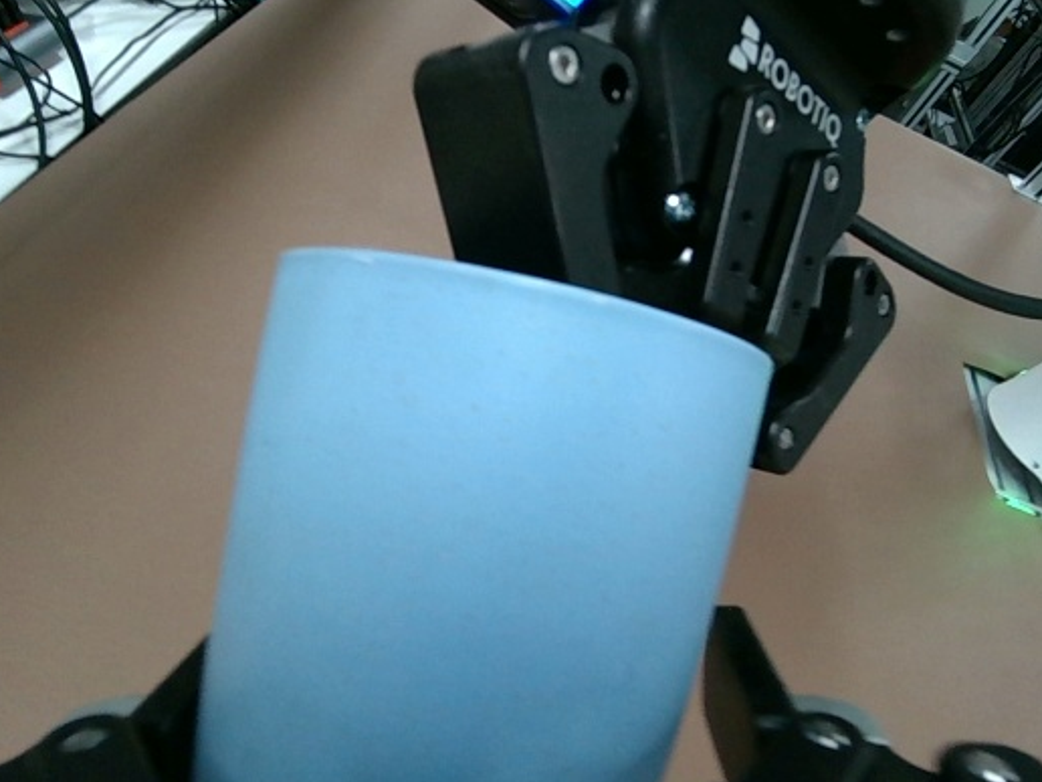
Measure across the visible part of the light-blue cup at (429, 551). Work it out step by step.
Actual span ≈ 6.8 cm
Opposite edges: (232, 516), (713, 603)
Apparent span = √((713 - 232)² + (603 - 516)²) = 489 px
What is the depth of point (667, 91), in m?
0.14
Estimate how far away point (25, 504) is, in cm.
46.9
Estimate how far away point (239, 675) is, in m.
0.10
